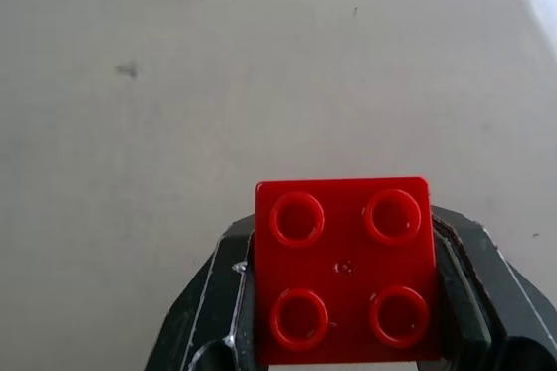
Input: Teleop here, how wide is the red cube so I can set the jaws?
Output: About 0.031 meters.
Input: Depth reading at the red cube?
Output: It's about 0.068 meters away.
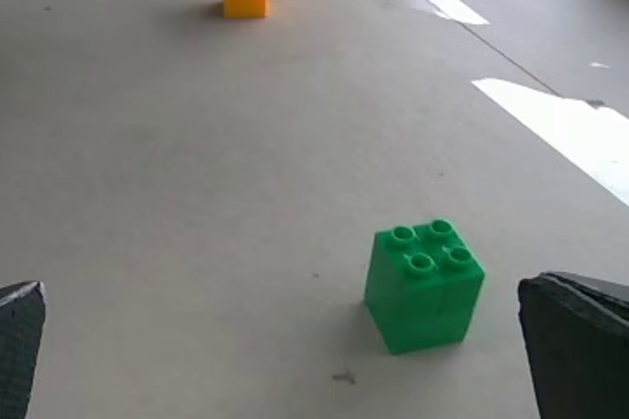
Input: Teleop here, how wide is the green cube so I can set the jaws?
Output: About 0.047 meters.
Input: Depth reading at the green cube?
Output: It's about 0.236 meters away.
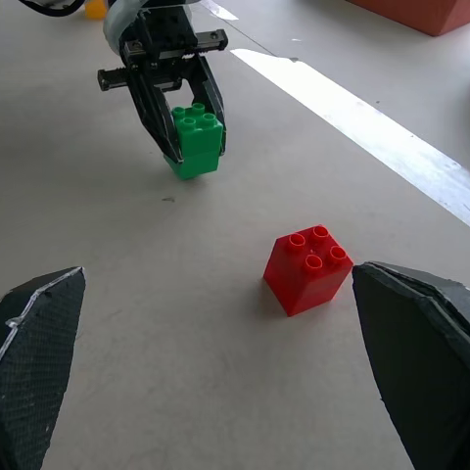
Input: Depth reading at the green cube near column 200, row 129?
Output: It's about 0.250 meters away.
